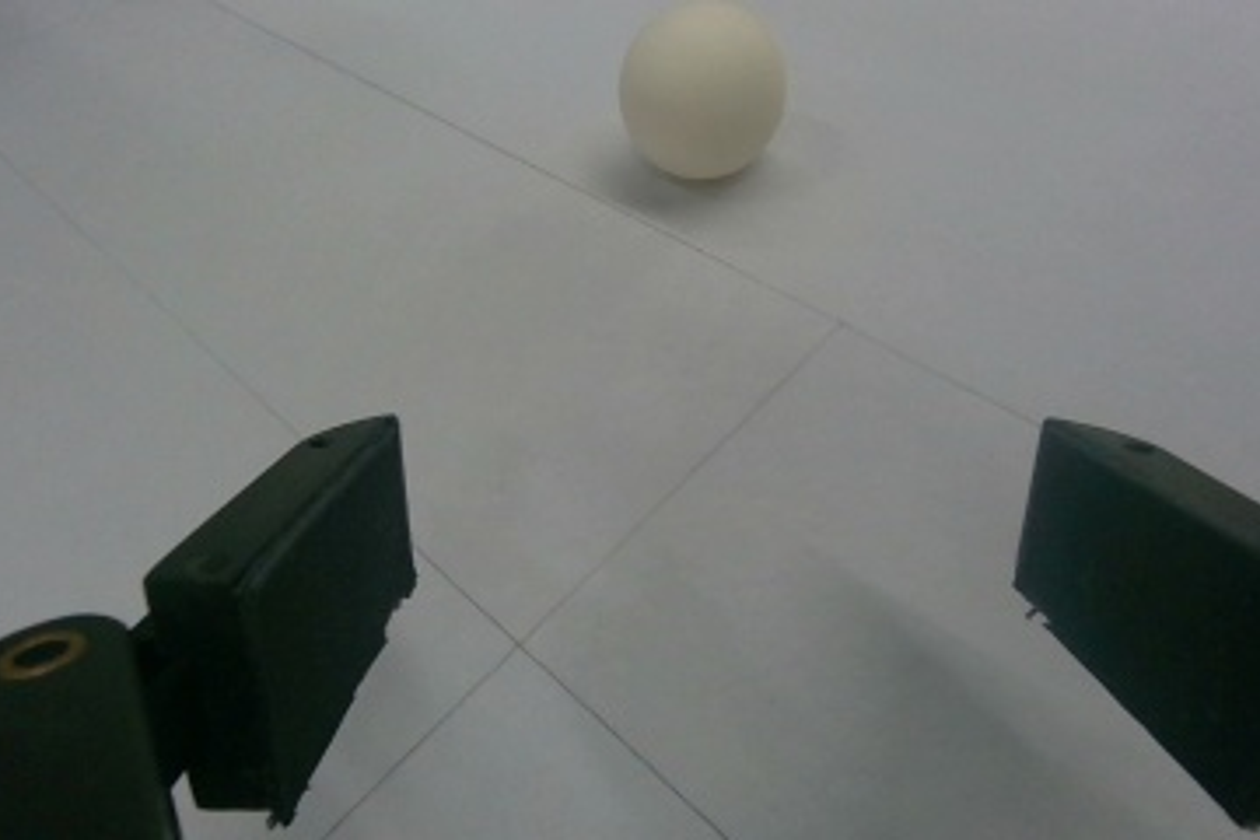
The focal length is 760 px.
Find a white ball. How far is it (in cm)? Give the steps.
Position in the image: (701, 85)
Endpoints: (621, 89), (785, 89)
Span in the image = 785 − 621 = 164 px
True span ≈ 3.8 cm
Depth = focal length × true span ÷ span in the image = 760 × 3.8 ÷ 164 = 17.6 cm
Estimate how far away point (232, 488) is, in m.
0.14
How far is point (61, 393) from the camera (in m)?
0.16
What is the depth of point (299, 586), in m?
0.07
